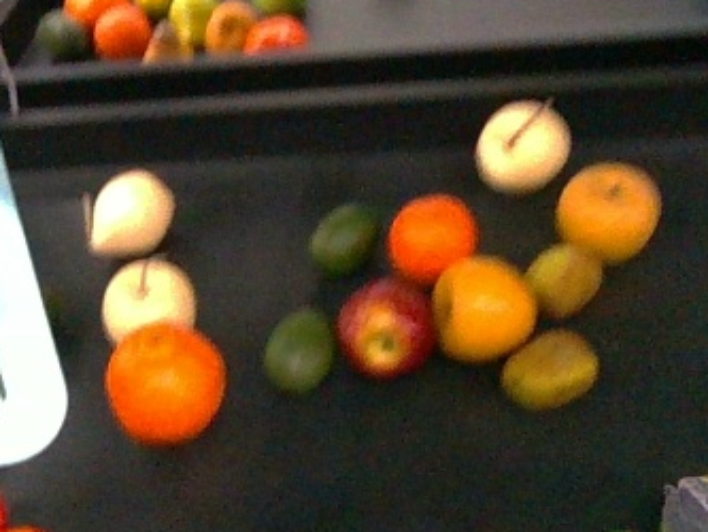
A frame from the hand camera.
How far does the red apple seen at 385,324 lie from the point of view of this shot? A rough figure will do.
That's 67 centimeters.

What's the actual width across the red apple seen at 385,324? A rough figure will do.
roughly 8 centimeters

